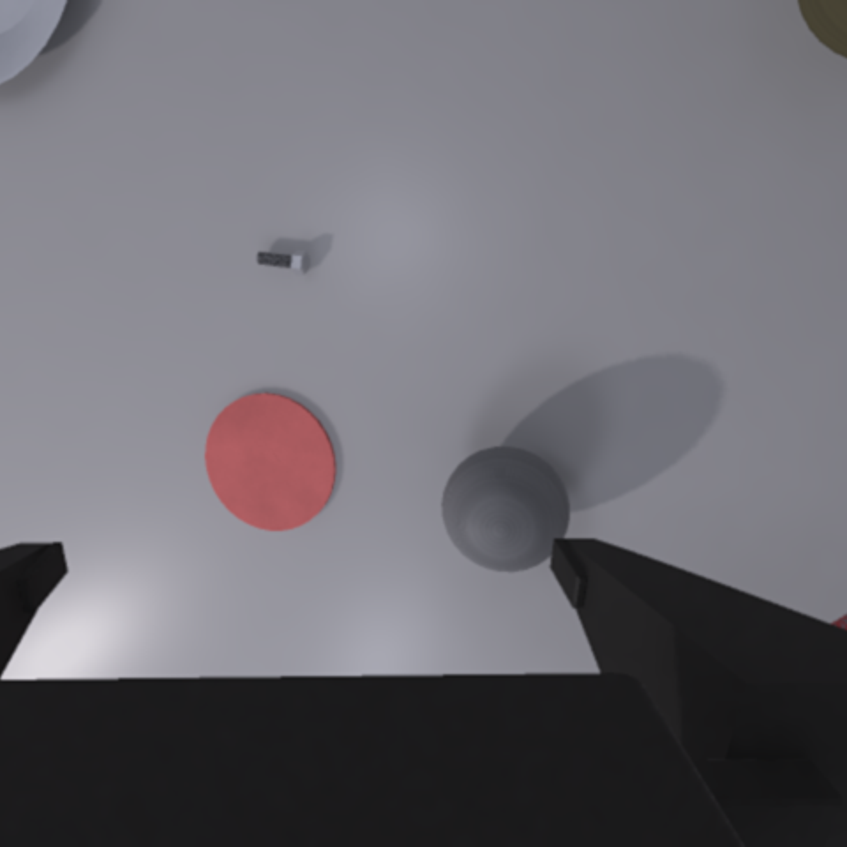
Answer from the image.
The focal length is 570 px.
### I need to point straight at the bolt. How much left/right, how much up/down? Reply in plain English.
Adjust 3.0 cm to the left and 4.6 cm up.

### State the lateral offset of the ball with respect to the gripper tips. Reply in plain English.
Close to 8.3 cm to the right.

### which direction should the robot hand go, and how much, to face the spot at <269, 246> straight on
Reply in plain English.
Roughly 4.2 cm to the left and 5.4 cm up.

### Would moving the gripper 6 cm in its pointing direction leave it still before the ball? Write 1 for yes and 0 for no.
1

